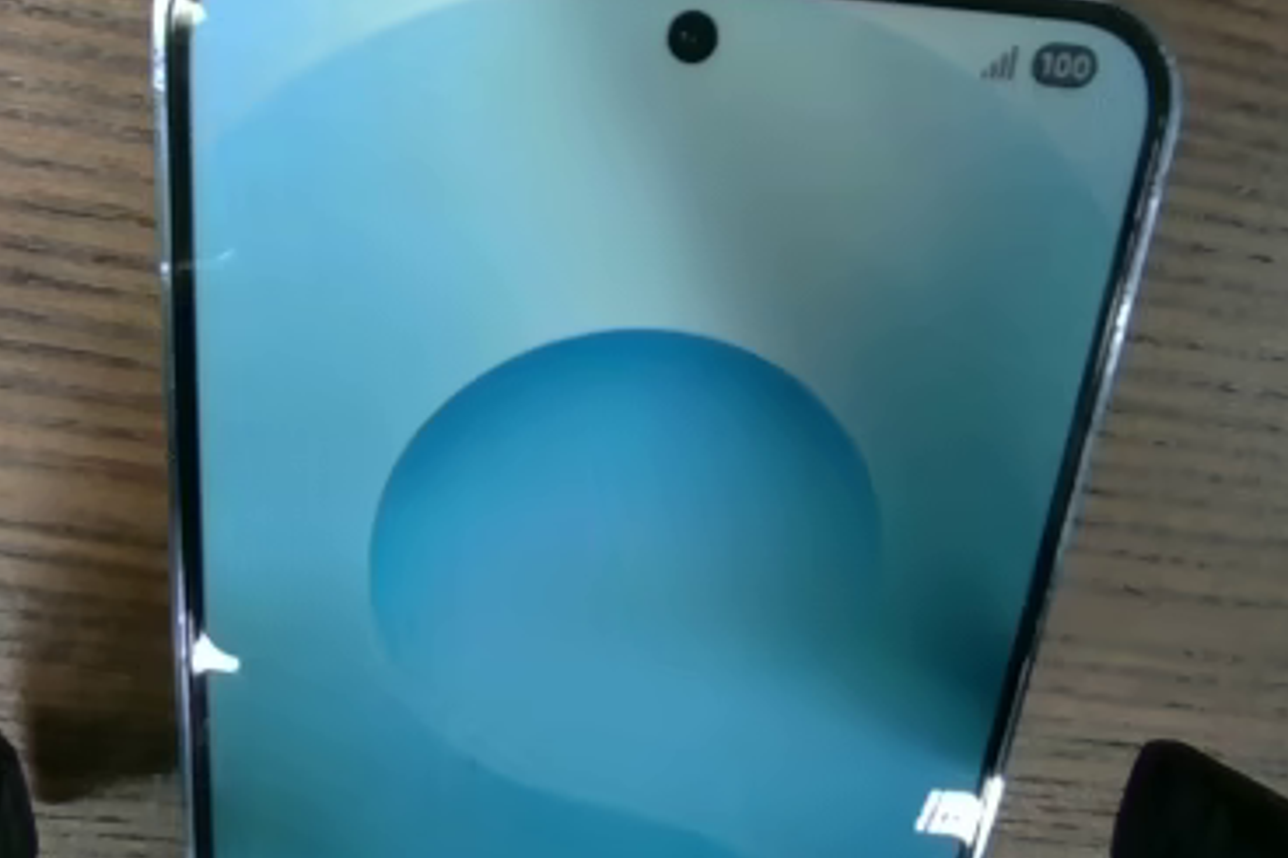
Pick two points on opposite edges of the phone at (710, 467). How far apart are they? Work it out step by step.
True span ≈ 7.5 cm
Opposite edges: (173, 467), (1079, 467)
Span in pixels = 1079 - 173 = 906 px
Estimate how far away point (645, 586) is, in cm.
9.6
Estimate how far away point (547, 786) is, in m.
0.103
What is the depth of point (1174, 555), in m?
0.104
